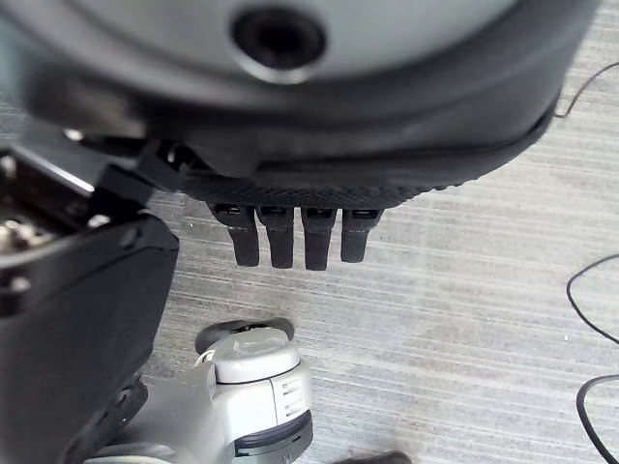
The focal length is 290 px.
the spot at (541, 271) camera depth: 20 inches
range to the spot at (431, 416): 20 inches
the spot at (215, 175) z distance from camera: 3 inches
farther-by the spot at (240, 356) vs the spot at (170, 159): 8 inches
